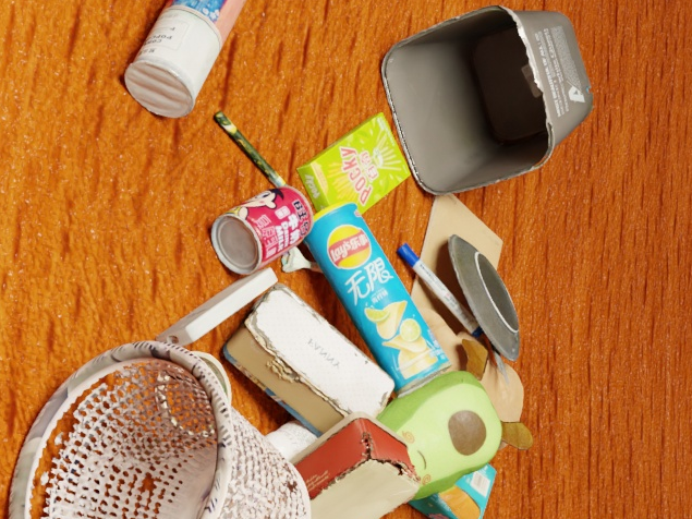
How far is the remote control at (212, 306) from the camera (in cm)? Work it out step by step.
Opposite edges: (169, 343), (272, 270)
Actual size across the line of sight ~ 12.4 cm
Size in pixels = sqrt((272 - 169)**2 + (343 - 270)**2) = 126 px
Focal length ~ 1000 px
Depth = focal length * actual size / size in pixels = 1000 * 12.4 / 126 = 98.4 cm
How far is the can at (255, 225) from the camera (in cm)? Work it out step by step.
Opposite edges: (217, 256), (310, 205)
Actual size across the line of sight ~ 10.9 cm
Size in pixels = sqrt((310 - 217)**2 + (256 - 205)**2) = 106 px
Depth = focal length * actual size / size in pixels = 1000 * 10.9 / 106 = 102.8 cm
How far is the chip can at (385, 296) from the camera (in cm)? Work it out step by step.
Opposite edges: (323, 211), (425, 380)
Actual size across the line of sight ~ 21.2 cm
Size in pixels = sqrt((425 - 323)**2 + (380 - 211)**2) = 197 px
Depth = focal length * actual size / size in pixels = 1000 * 21.2 / 197 = 107.6 cm
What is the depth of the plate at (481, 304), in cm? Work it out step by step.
Opposite edges: (453, 234), (516, 359)
Actual size across the line of sight ~ 17.7 cm
Size in pixels = sqrt((516 - 453)**2 + (359 - 234)**2) = 140 px
Depth = focal length * actual size / size in pixels = 1000 * 17.7 / 140 = 126.4 cm
